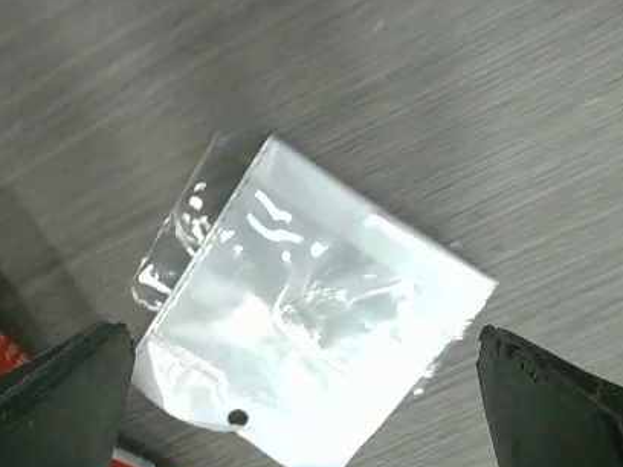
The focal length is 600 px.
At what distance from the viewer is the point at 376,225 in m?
0.207

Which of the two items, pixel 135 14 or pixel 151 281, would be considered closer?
pixel 135 14

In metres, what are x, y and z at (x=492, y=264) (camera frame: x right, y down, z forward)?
(0.064, 0.011, 0.213)

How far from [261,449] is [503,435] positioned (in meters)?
0.127

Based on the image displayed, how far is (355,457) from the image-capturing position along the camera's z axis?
23.4cm

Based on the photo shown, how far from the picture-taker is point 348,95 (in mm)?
197

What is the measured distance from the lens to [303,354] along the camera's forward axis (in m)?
0.220

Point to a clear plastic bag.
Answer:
(301, 309)

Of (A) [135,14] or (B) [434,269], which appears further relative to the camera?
(B) [434,269]

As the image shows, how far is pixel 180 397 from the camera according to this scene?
22.1cm

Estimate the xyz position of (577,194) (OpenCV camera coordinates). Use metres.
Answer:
(0.092, -0.013, 0.206)

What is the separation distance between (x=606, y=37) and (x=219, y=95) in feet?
0.411

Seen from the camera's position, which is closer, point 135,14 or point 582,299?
point 135,14

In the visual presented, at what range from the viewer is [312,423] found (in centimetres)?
22.7

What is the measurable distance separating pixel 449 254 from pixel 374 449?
0.279ft

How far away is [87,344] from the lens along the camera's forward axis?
12.4cm

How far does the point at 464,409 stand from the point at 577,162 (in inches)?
3.96

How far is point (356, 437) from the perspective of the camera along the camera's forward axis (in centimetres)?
23.0
